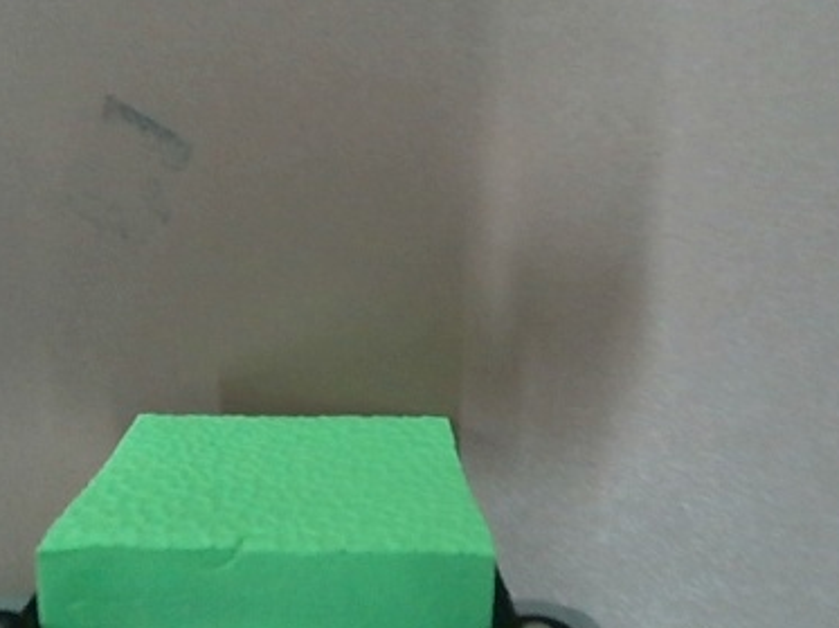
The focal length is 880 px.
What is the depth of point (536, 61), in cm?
15.5
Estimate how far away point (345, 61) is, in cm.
16.1
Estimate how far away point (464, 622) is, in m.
0.112
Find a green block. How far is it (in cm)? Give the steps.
Pixel: (266, 588)
Opposite edges: (39, 599), (491, 599)
Apparent size = 491 - 39 = 452 px
Physical size ≈ 5.9 cm
Distance from the camera = focal length × physical size / apparent size = 880 × 5.9 / 452 = 11.5 cm
